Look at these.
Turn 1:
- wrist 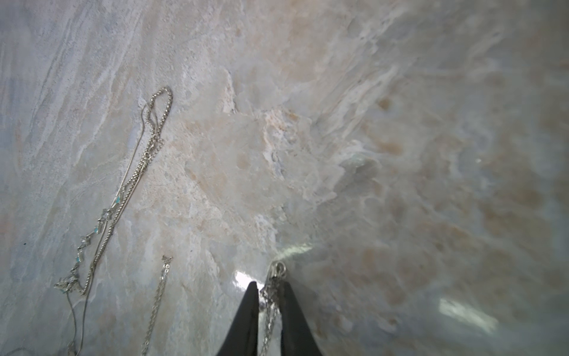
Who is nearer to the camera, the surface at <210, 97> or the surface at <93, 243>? the surface at <210, 97>
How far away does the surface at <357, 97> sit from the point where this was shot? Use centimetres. 8.9 centimeters
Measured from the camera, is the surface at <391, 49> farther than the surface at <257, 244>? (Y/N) N
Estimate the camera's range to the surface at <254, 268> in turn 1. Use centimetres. 10.7 centimeters
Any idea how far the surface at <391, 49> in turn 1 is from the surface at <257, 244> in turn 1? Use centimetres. 10.5 centimeters
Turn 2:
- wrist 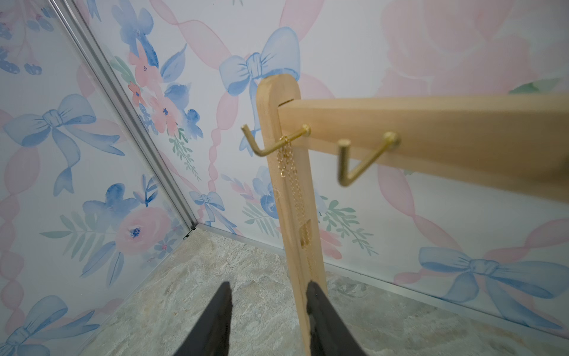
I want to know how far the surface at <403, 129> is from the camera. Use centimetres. 6.9 centimeters
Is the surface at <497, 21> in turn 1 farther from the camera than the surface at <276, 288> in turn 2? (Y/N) N
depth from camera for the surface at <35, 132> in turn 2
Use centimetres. 39.0 centimeters
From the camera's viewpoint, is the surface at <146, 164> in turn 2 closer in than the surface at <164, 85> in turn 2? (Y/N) N
